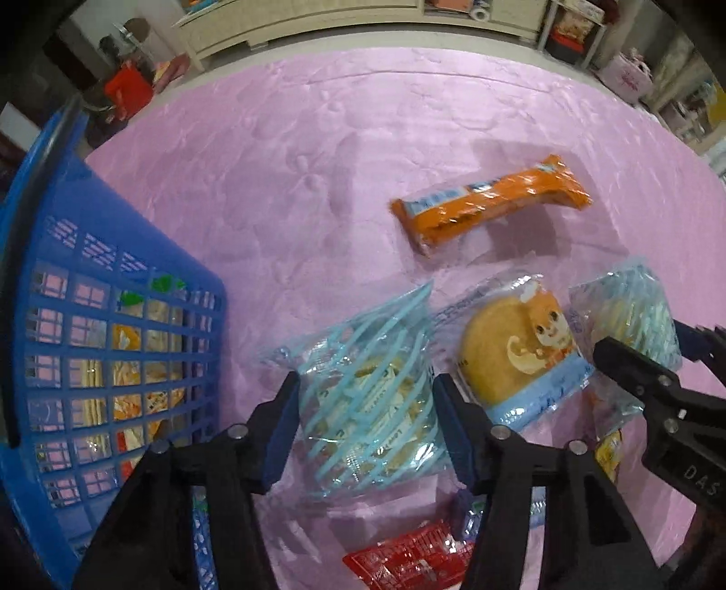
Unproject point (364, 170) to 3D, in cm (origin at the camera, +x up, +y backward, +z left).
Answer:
(7.3, -13.9, 0.1)

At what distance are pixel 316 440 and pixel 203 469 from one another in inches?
2.03

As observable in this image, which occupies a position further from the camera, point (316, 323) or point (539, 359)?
point (316, 323)

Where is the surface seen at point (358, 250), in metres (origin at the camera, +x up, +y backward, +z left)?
(0.026, -0.130, 0.004)

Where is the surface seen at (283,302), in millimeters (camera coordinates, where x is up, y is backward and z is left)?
(1, -129, 40)

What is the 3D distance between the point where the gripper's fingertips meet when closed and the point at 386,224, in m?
0.074

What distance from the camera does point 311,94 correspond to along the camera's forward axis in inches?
6.20

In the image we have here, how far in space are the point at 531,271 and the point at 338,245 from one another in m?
0.097

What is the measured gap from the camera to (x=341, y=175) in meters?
0.140

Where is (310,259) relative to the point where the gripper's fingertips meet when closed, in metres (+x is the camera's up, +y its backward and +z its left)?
(0.057, -0.001, 0.027)

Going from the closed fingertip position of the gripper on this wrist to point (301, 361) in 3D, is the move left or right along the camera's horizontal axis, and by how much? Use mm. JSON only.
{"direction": "left", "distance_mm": 27}

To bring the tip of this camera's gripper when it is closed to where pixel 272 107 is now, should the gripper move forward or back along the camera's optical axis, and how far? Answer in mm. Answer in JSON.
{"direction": "forward", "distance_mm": 28}

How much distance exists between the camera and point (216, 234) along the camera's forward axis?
140 mm

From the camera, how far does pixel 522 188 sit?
103mm

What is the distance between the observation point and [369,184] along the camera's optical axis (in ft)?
0.449

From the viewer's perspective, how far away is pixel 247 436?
0.232 feet

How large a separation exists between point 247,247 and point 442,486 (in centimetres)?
15.4

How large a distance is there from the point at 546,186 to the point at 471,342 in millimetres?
83

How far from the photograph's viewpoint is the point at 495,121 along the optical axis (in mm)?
141

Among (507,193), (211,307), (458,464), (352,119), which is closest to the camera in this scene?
(458,464)

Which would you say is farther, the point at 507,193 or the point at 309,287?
the point at 309,287

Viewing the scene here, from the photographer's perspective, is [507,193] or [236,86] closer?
[507,193]

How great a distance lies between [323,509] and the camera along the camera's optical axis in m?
0.108

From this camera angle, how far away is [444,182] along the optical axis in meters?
0.134

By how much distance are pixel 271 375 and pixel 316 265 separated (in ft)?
0.185

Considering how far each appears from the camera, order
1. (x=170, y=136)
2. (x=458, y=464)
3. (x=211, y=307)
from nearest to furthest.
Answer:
(x=458, y=464)
(x=211, y=307)
(x=170, y=136)

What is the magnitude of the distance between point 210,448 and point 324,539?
9.2 centimetres
